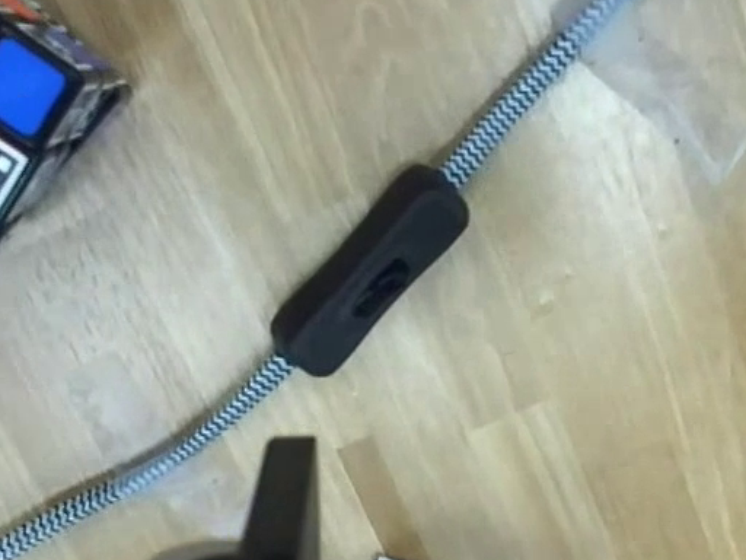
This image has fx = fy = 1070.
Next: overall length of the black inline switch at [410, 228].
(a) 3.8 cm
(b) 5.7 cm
(b)
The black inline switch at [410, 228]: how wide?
1.9 cm.
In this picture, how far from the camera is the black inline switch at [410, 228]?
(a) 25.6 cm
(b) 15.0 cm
(a)
